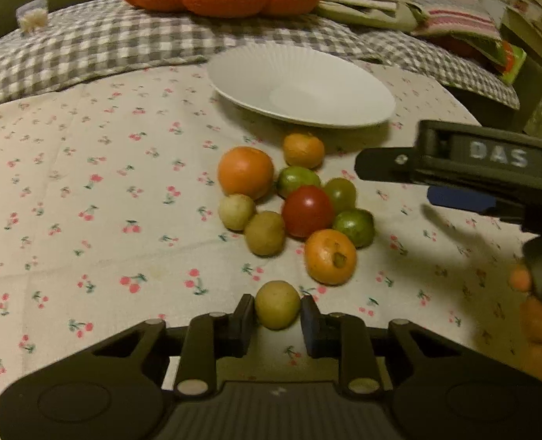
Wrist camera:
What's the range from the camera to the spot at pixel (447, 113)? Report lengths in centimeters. It's 38.8 cm away.
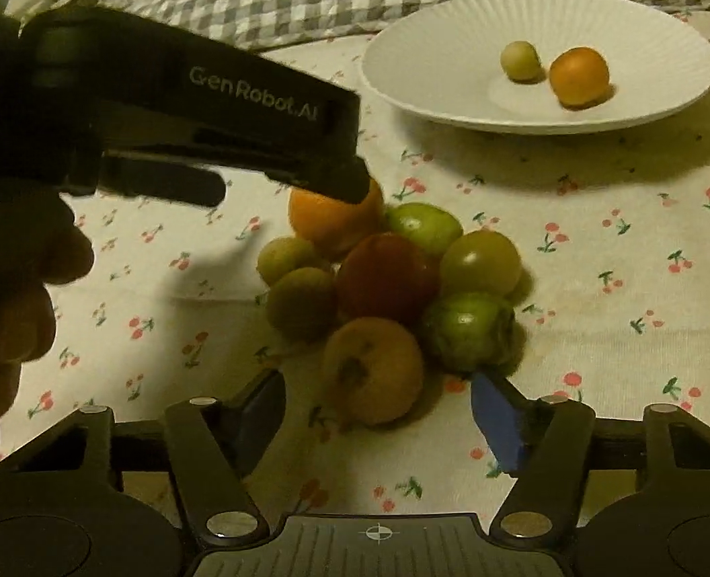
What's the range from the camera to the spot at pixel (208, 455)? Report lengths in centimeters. It's 7.7 cm away.
